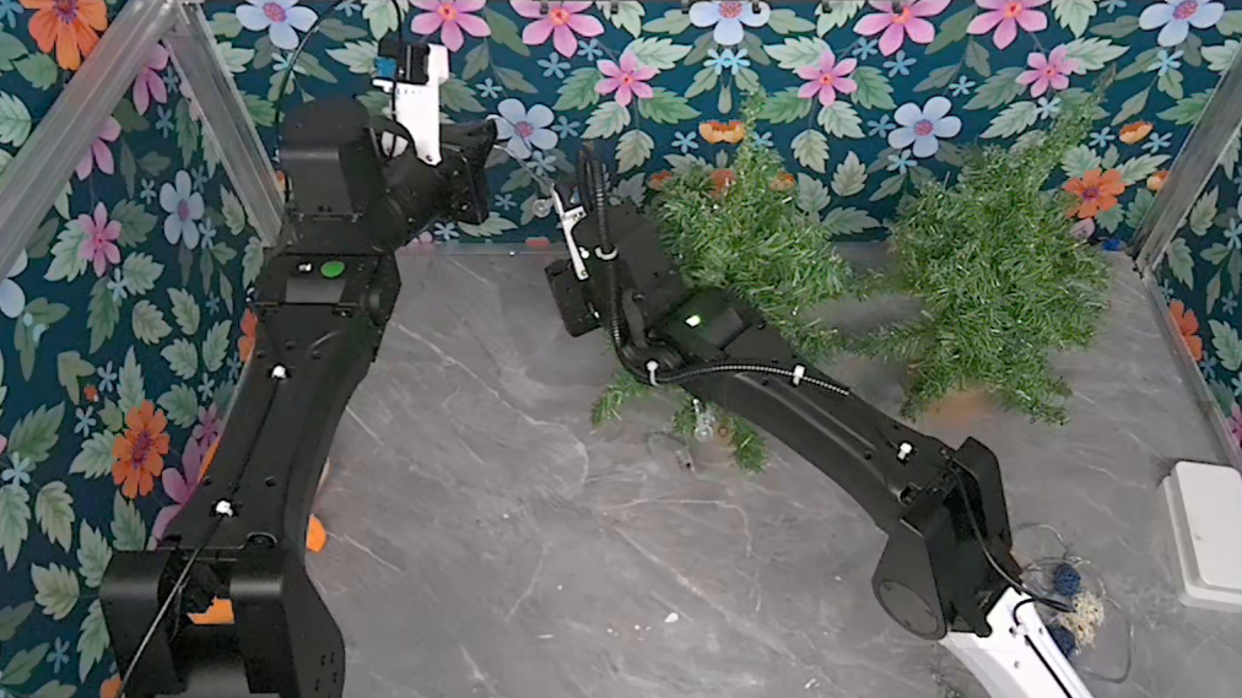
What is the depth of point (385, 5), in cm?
99.0
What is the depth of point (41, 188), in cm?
75.9
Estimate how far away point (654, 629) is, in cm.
90.1
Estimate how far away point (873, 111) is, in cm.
110.7
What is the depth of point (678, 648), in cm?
89.2
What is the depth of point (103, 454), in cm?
89.2
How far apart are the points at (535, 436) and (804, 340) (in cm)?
37.7
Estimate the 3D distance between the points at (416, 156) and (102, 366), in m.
0.447
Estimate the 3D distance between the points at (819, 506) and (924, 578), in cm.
39.8
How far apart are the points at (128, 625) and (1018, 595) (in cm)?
55.9
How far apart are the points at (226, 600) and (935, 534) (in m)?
0.419
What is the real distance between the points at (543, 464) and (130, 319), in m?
0.458
